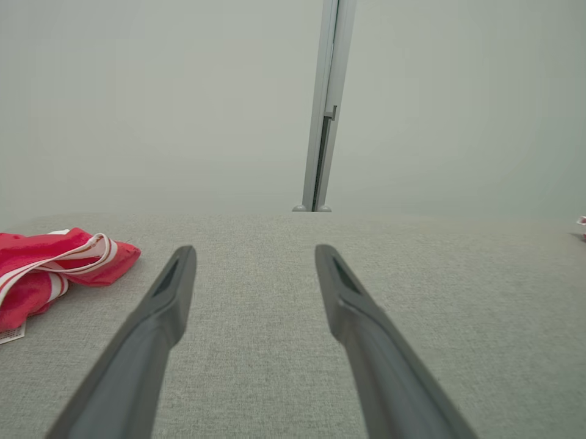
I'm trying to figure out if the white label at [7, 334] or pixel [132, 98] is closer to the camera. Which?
white label at [7, 334]
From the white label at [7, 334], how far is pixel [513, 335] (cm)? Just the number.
43.1
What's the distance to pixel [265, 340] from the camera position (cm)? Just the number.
23.7
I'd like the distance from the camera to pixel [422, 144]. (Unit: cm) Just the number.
82.0
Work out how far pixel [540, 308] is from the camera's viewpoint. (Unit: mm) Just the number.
305
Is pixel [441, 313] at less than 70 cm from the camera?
yep
